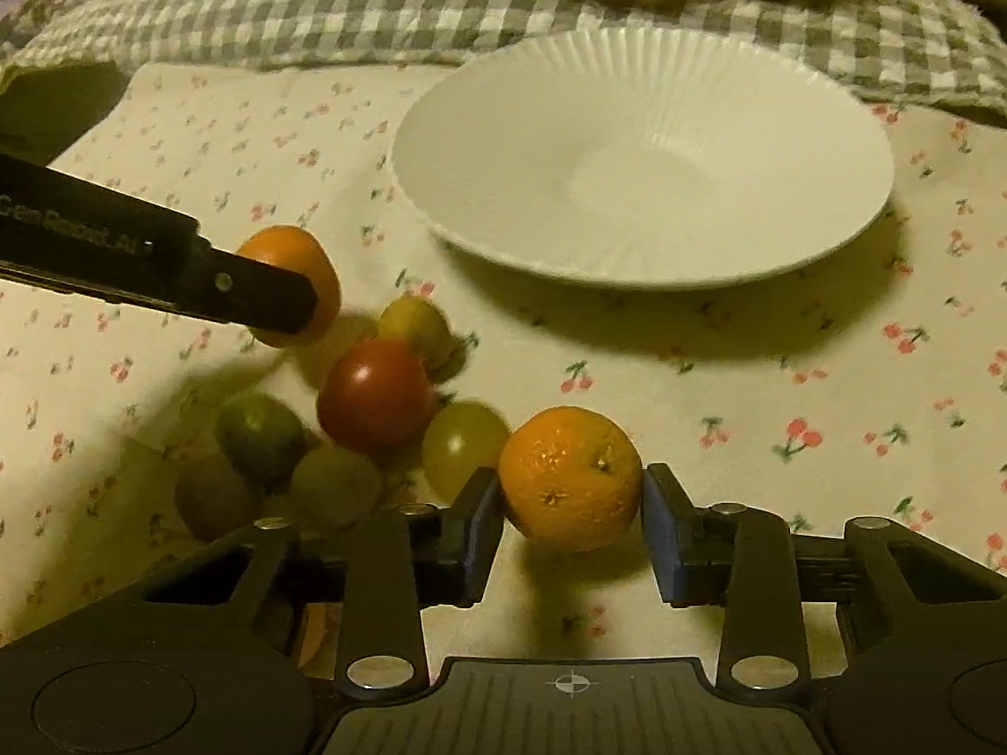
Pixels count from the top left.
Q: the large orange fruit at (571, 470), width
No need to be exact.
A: Around 29 mm
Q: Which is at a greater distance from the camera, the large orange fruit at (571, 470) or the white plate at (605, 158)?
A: The white plate
